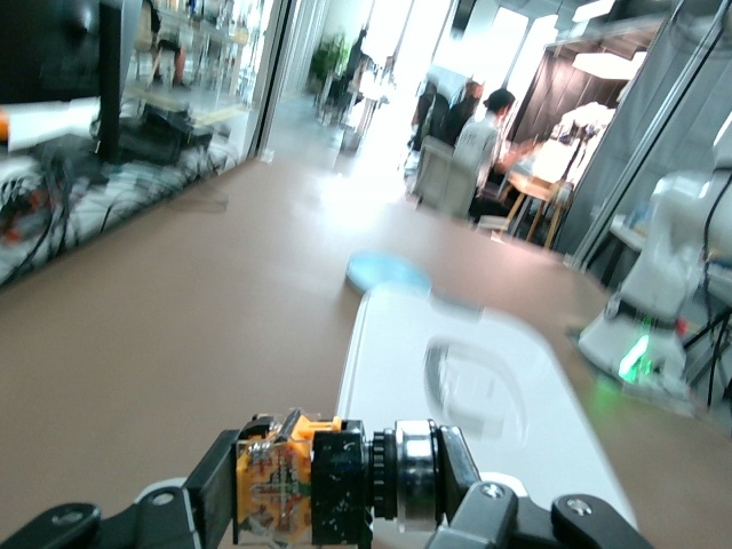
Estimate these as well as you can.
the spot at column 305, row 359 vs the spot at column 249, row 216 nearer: The spot at column 305, row 359
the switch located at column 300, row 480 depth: 0.13 m
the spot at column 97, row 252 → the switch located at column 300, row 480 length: 0.70 m
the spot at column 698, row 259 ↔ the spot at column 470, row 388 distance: 0.69 m
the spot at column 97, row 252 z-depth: 0.70 m
